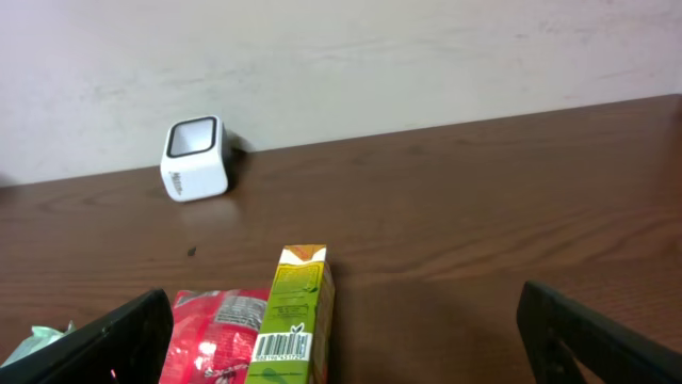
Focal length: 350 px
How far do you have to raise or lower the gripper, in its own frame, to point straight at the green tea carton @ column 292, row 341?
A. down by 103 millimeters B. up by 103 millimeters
A
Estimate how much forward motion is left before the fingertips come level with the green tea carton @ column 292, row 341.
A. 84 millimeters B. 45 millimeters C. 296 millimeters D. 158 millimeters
A
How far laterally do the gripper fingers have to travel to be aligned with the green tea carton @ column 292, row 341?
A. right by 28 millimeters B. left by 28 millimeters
B
